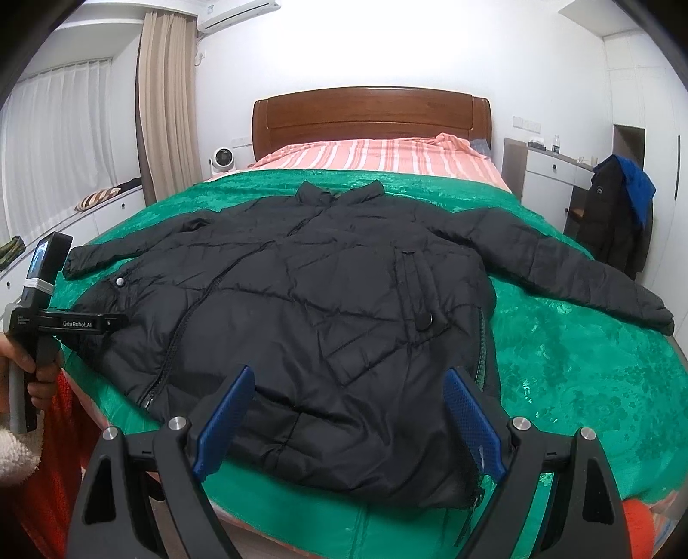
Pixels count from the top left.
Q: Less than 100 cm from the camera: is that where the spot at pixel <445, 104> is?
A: No.
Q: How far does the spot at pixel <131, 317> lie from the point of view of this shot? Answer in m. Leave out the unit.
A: 0.198
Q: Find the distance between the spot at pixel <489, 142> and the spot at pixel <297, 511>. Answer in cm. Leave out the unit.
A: 217.3
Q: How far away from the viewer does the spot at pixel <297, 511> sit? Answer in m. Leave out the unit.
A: 0.116
